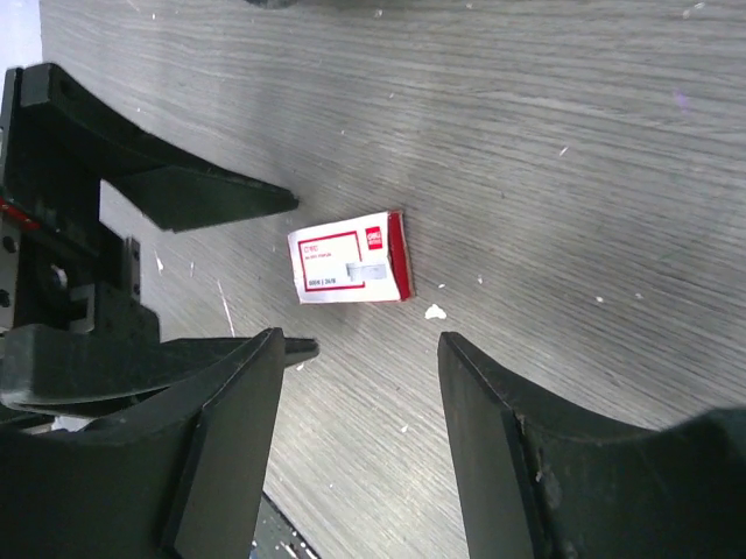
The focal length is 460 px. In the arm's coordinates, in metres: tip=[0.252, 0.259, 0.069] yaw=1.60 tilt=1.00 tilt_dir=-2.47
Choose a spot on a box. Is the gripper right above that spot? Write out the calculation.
Box: at (350, 262)
Where the gripper would land: (456, 313)
Offset right in the image: about -0.050 m
Offset up in the image: about 0.019 m
Image right, in the arm's axes = (cos(yaw), sin(yaw)) = (cos(1.60), sin(1.60)) = (-0.029, 1.000)
Image up, in the arm's axes = (-sin(yaw), cos(yaw)) = (-1.000, -0.029)
Move = offset right * image right + offset up * image up = -0.050 * (-0.029, 1.000) + 0.019 * (-1.000, -0.029) = (-0.018, -0.051) m
New position = tip + move = (0.252, 0.259) + (-0.018, -0.051) = (0.234, 0.208) m
Length of the move = sqrt((-0.018)^2 + (-0.051)^2) = 0.054 m
Lined up (within 0.02 m)? 0.054 >= 0.02, so no
